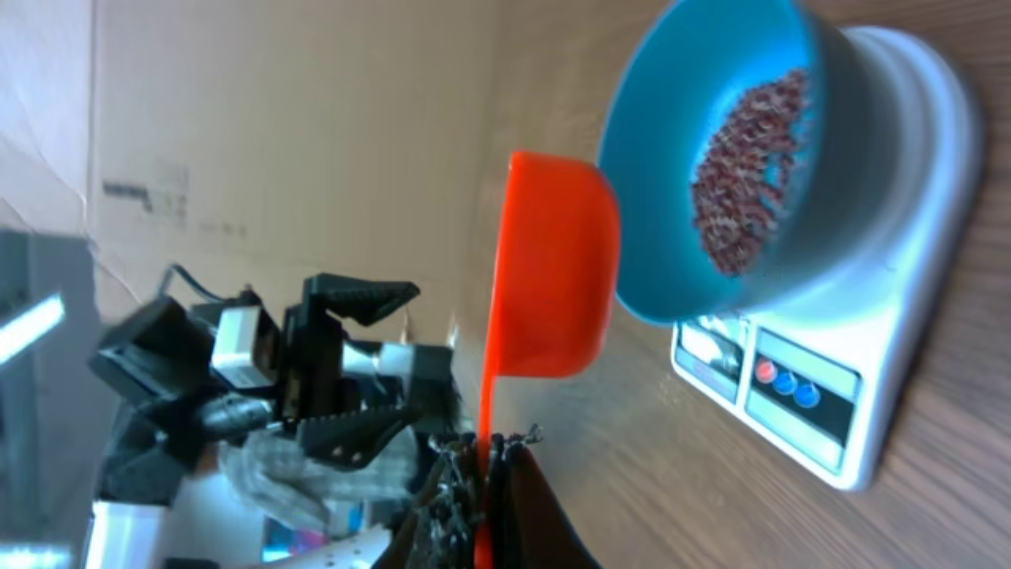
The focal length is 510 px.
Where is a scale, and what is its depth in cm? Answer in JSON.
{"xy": [798, 362], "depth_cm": 27.0}
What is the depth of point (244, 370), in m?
0.318
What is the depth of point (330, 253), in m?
1.027
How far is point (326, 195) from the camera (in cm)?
98.6
